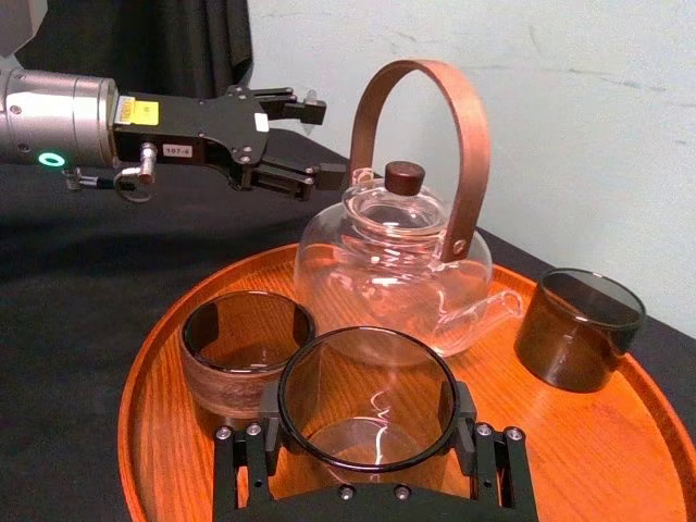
Could you estimate how far the surface at [17, 88] is from the camera?
(A) 6.2 centimeters
(B) 24.6 centimeters
(C) 3.1 centimeters
(D) 12.4 centimeters
(B) 24.6 centimeters
Could you estimate how far the surface at [556, 272] is from the camera?
(A) 63.9 centimeters
(B) 30.7 centimeters
(B) 30.7 centimeters
Could you estimate how far the surface at [676, 177] is from the camera?
(A) 16.2 centimeters
(B) 35.3 centimeters
(B) 35.3 centimeters
Could you estimate how far the surface at [483, 456] is from the camera?
(A) 10.2 centimeters
(B) 14.6 centimeters
(B) 14.6 centimeters
